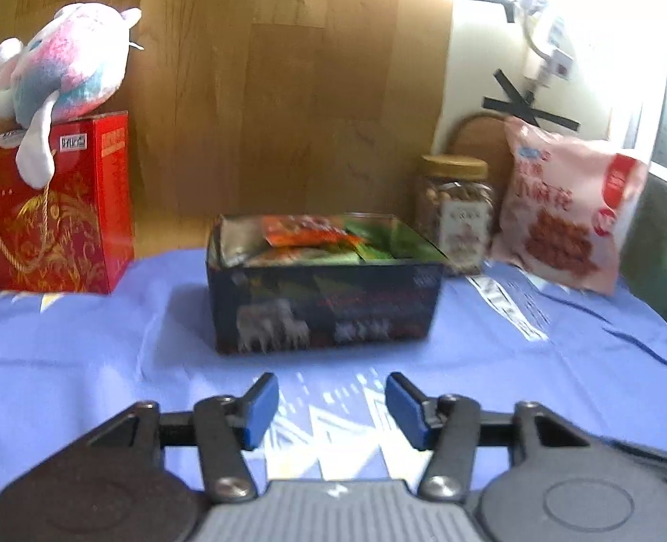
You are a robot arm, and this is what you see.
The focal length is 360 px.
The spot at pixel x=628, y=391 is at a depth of 268 millimetres.
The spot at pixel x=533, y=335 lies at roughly 342 millimetres from the camera.
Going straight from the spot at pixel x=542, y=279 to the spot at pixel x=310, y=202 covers 355 millimetres.
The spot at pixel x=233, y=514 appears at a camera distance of 48 millimetres.
